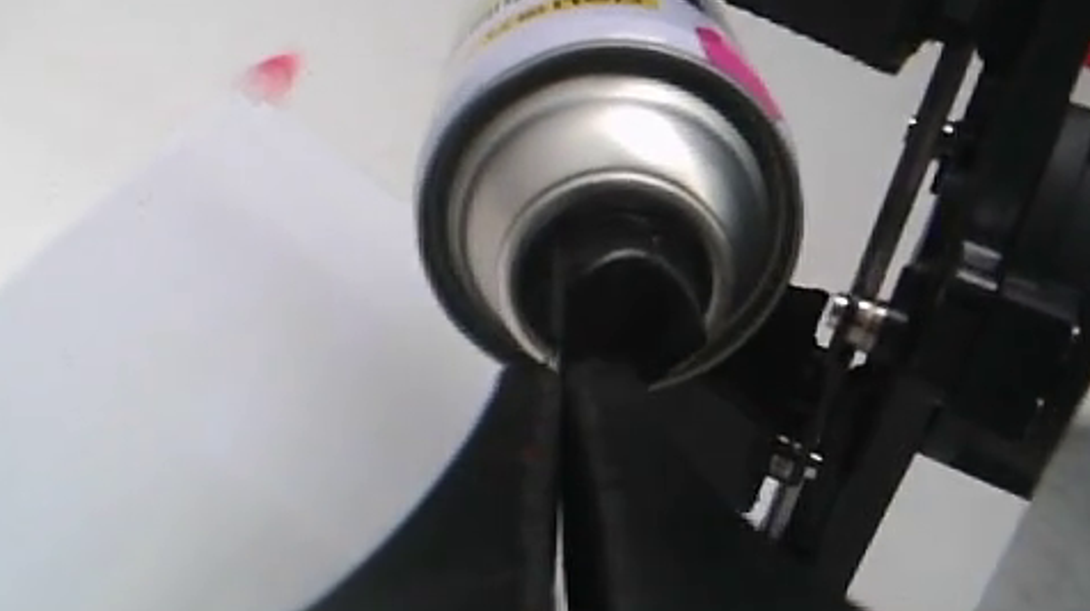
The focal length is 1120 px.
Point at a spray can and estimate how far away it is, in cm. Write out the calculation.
Location: (605, 122)
Opposite edges: (435, 114), (801, 209)
Size in pixels = sqrt((801 - 435)**2 + (209 - 114)**2) = 378 px
Physical size ~ 5.8 cm
Depth = focal length * physical size / size in pixels = 1120 * 5.8 / 378 = 17.2 cm
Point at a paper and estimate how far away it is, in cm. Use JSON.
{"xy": [161, 442], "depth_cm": 29.7}
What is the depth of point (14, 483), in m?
0.276
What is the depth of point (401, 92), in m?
0.412
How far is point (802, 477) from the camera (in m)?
0.218
